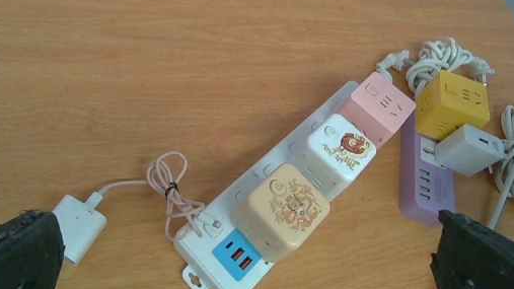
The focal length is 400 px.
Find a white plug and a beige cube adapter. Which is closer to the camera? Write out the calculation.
White plug: at (470, 148), depth ≈ 43.0 cm
Beige cube adapter: at (285, 208), depth ≈ 31.7 cm
Comparison: 31.7 < 43.0
Answer: beige cube adapter
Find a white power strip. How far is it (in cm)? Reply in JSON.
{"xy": [204, 274], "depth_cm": 33.6}
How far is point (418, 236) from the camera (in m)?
0.44
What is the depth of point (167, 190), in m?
0.36
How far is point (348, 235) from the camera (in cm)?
41.5
